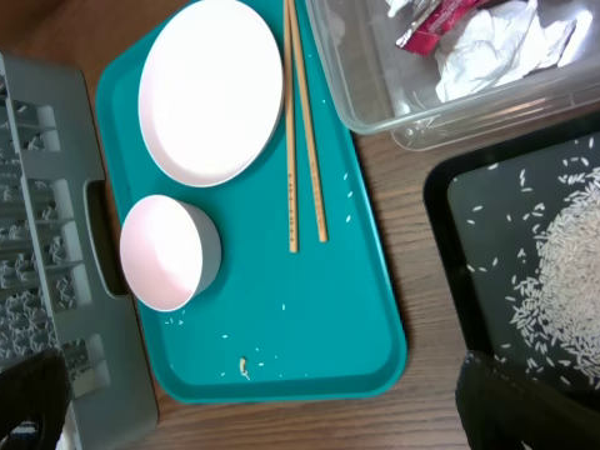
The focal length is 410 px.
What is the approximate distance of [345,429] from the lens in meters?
0.38

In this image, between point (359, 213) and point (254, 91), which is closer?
point (359, 213)

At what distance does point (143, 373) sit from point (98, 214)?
0.21 meters

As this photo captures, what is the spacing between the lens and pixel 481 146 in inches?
12.33

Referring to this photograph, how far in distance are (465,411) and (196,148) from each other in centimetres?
38.3

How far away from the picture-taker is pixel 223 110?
0.41 m

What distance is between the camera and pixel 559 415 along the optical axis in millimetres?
68

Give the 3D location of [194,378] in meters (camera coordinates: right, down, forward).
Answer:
(-0.121, 0.175, 0.455)

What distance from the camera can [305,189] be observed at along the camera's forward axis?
1.242ft

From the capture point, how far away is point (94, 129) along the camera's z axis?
49.1cm

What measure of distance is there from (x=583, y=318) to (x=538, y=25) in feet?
0.64

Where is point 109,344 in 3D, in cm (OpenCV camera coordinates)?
(-22.6, 14.2, 46.1)

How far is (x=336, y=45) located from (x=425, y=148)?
117 millimetres

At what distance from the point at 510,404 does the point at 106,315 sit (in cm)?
48.0

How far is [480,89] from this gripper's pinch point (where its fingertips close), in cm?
26.5

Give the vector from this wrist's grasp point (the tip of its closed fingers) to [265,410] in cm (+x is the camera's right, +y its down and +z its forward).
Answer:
(-2.7, 15.8, 32.4)

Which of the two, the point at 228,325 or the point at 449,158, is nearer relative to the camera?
the point at 449,158

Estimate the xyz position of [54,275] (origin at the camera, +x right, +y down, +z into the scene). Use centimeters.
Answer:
(-27.6, 5.7, 43.0)

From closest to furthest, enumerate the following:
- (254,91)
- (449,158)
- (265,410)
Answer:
(449,158) < (254,91) < (265,410)

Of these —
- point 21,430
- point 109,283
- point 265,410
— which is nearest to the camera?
point 21,430

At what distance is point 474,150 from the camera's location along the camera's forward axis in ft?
1.02

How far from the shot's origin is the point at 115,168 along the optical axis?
1.590 ft

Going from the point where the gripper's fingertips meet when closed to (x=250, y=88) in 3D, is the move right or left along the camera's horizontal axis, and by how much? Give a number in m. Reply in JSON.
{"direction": "left", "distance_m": 0.039}

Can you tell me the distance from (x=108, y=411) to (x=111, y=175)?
0.909 feet

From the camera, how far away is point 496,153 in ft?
1.01

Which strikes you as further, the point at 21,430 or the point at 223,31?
the point at 223,31

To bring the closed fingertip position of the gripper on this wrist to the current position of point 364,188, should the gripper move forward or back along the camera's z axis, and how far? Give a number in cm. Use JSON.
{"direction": "forward", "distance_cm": 24.7}
